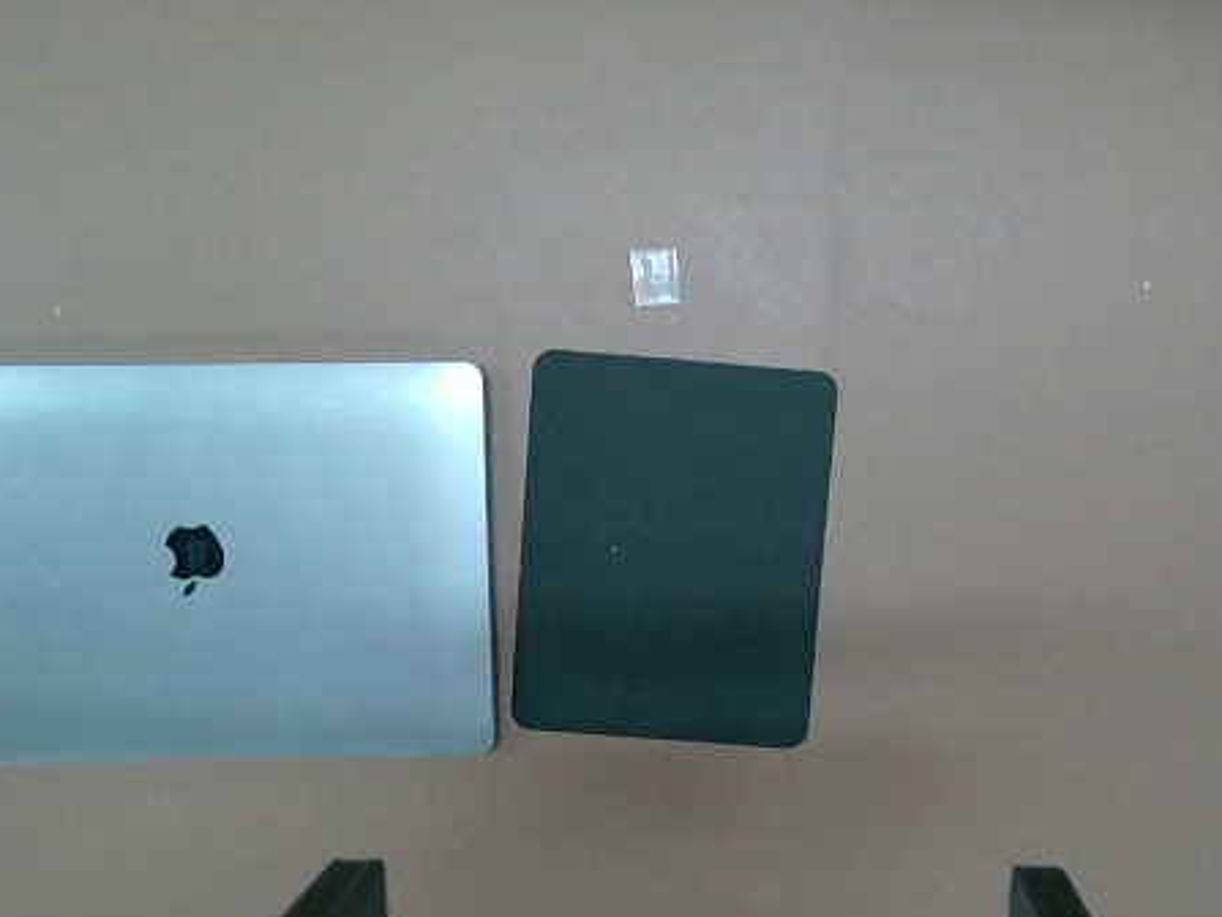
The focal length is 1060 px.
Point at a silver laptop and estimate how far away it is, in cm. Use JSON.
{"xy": [173, 560], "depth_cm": 55.5}
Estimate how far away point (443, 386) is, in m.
0.554
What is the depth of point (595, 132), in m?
0.555
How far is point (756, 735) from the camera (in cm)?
58.6
